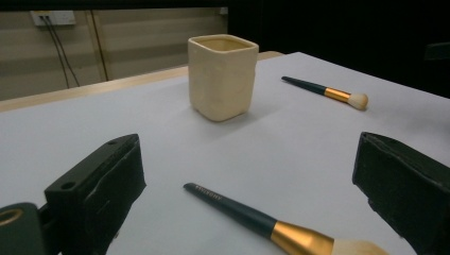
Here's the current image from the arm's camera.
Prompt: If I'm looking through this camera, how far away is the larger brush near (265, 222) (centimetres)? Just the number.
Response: 19.7

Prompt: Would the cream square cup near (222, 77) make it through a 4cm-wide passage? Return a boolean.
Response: false

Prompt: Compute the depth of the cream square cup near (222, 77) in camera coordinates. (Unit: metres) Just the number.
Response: 0.302

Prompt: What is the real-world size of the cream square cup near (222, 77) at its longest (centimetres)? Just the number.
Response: 13.6

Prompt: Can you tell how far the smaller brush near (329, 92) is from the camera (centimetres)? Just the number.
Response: 44.7

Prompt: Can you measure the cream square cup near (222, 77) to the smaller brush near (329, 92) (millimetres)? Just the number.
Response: 252

